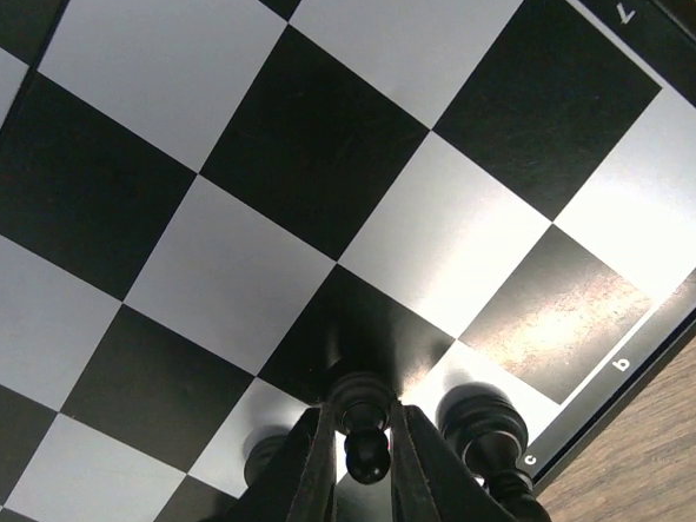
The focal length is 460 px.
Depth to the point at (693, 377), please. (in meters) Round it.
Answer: 0.12 m.
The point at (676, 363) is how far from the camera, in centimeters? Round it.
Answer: 12 cm.
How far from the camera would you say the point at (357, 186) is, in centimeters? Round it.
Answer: 9 cm.
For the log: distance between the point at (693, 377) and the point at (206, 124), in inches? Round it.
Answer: 6 in.
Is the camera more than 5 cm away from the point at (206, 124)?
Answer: Yes.
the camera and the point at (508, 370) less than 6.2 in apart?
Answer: Yes.
